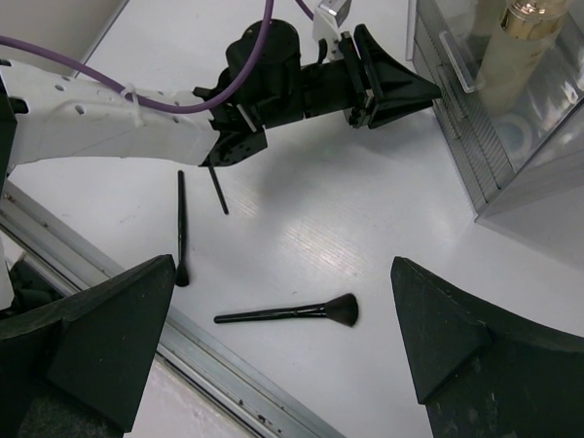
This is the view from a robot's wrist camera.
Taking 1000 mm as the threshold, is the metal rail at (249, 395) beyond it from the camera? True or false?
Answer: false
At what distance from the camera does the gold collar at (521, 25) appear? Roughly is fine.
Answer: around 271 mm
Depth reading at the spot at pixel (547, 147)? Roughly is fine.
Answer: around 271 mm
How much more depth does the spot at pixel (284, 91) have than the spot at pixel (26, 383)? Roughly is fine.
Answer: around 317 mm
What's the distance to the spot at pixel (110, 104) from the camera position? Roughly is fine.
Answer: around 310 mm
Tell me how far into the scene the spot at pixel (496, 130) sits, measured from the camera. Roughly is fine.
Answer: around 332 mm
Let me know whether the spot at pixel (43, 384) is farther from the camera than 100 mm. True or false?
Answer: false
